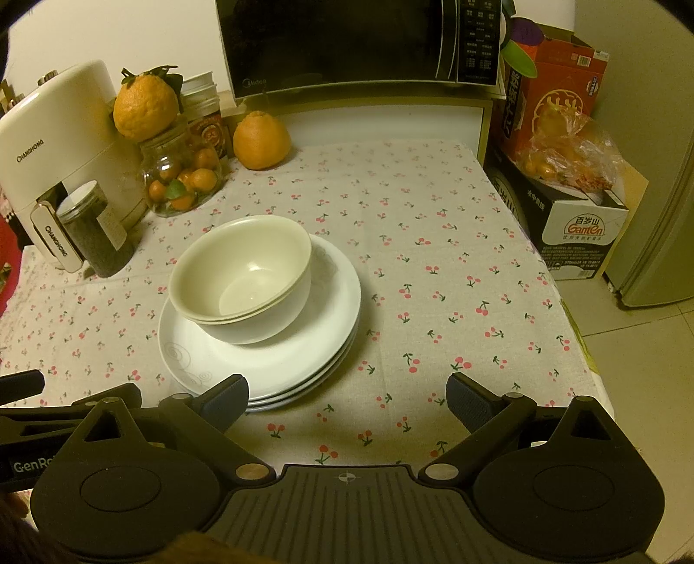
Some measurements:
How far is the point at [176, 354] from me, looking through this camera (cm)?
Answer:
About 23.5 cm.
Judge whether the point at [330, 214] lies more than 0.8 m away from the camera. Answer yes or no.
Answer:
no
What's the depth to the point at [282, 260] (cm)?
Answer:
26.3 cm from the camera.
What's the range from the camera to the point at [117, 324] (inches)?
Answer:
Looks like 11.9 in.
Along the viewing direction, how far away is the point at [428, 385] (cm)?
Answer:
24.1 cm from the camera.
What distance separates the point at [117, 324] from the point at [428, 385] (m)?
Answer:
roughly 0.333 m
